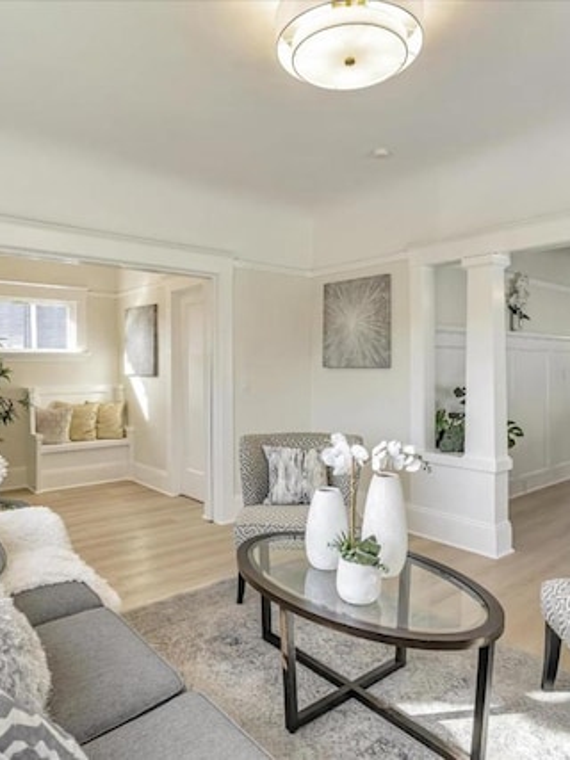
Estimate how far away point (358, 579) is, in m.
1.781
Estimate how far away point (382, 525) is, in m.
1.923
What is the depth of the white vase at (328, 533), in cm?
207.0
